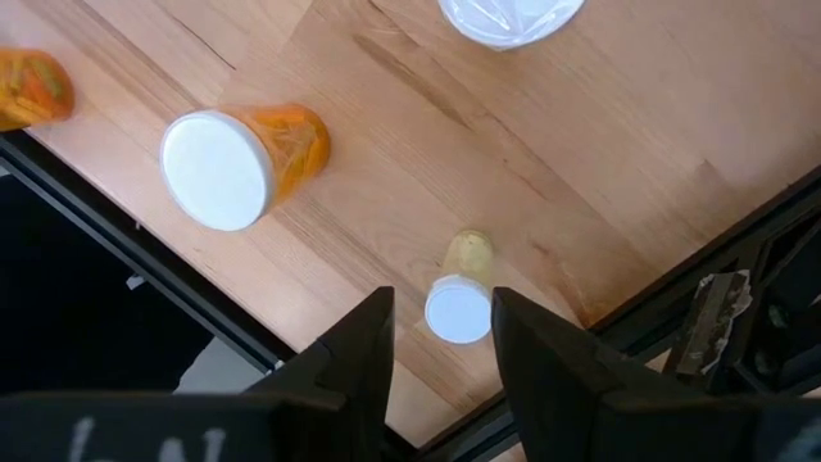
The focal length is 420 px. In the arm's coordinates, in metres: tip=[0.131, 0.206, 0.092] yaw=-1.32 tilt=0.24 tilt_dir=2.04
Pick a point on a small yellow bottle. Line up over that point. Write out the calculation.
Small yellow bottle: pixel (458, 308)
Where the gripper would land: (480, 189)
Error right in the image ≈ -0.002 m
Error up in the image ≈ -0.026 m
Image right, in the arm's axes = (cos(yaw), sin(yaw)) = (cos(-1.32), sin(-1.32)) = (0.248, -0.969)
Image up, in the arm's axes = (-sin(yaw), cos(yaw)) = (0.969, 0.248)
Move = error right × image right + error up × image up = -0.002 × (0.248, -0.969) + (-0.026) × (0.969, 0.248) = (-0.026, -0.005) m
Target = tip + move = (0.131, 0.206) + (-0.026, -0.005) = (0.105, 0.201) m
Length of the move = √((-0.026)² + (-0.005)²) = 0.026 m
Lined up before the move (within 0.02 m)? 0.026 ≥ 0.02, so no
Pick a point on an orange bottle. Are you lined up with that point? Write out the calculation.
Orange bottle: pixel (237, 162)
Where the gripper would land: (480, 189)
Error right in the image ≈ -0.080 m
Error up in the image ≈ 0.026 m
Image right, in the arm's axes = (cos(yaw), sin(yaw)) = (cos(-1.32), sin(-1.32)) = (0.248, -0.969)
Image up, in the arm's axes = (-sin(yaw), cos(yaw)) = (0.969, 0.248)
Move = error right × image right + error up × image up = -0.080 × (0.248, -0.969) + 0.026 × (0.969, 0.248) = (0.005, 0.084) m
Target = tip + move = (0.131, 0.206) + (0.005, 0.084) = (0.136, 0.290) m
Length of the move = √(0.005² + 0.084²) = 0.084 m
Lined up (within 0.02 m)? 0.084 ≥ 0.02, so no
